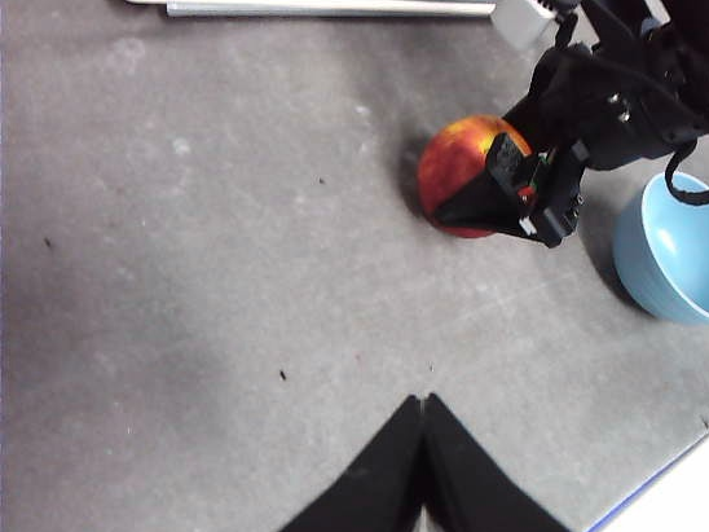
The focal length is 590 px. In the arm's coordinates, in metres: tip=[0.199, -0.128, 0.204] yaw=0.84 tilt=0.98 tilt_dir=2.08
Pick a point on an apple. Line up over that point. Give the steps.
Apple: pixel (459, 163)
Spot straight below the gripper: (246, 530)
Error right in the picture ≈ 0.083 m
Error up in the picture ≈ 0.199 m
Picture right, in the arm's axes = (cos(yaw), sin(yaw)) = (cos(0.84), sin(0.84)) = (0.667, 0.745)
Picture up, in the arm's axes = (-sin(yaw), cos(yaw)) = (-0.745, 0.667)
Move = error right × picture right + error up × picture up = 0.083 × (0.667, 0.745) + 0.199 × (-0.745, 0.667) = (-0.093, 0.195) m
Goal = tip + move = (0.199, -0.128) + (-0.093, 0.195) = (0.106, 0.067) m
Distance to move = √((-0.093)² + 0.195²) = 0.216 m
Already lined up (within 0.02 m)? 0.216 ≥ 0.02, so no
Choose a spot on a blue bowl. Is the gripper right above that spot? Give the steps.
Blue bowl: pixel (686, 249)
Spot straight below the gripper: (246, 530)
Error right in the picture ≈ 0.324 m
Error up in the picture ≈ 0.233 m
Picture right, in the arm's axes = (cos(yaw), sin(yaw)) = (cos(0.84), sin(0.84)) = (0.667, 0.745)
Picture up, in the arm's axes = (-sin(yaw), cos(yaw)) = (-0.745, 0.667)
Move = error right × picture right + error up × picture up = 0.324 × (0.667, 0.745) + 0.233 × (-0.745, 0.667) = (0.043, 0.397) m
Goal = tip + move = (0.199, -0.128) + (0.043, 0.397) = (0.242, 0.269) m
Distance to move = √(0.043² + 0.397²) = 0.399 m
Lined up (within 0.02 m)? 0.399 ≥ 0.02, so no
